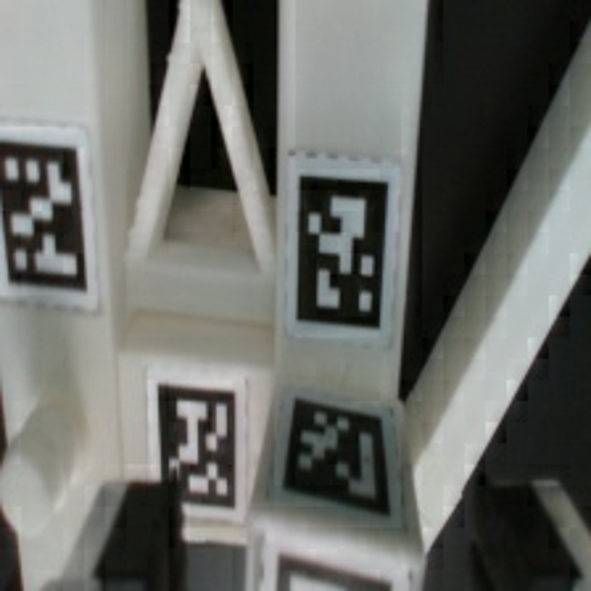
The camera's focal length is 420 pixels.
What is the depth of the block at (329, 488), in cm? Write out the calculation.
Real size ≈ 3.0 cm
Edge pixels: (257, 488), (410, 488)
Size in the image = 410 - 257 = 153 px
Distance from the camera = focal length * real size / size in the image = 420 * 3.0 / 153 = 8.2 cm
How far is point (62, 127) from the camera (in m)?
0.100
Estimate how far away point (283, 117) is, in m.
0.096
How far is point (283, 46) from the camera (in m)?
0.094
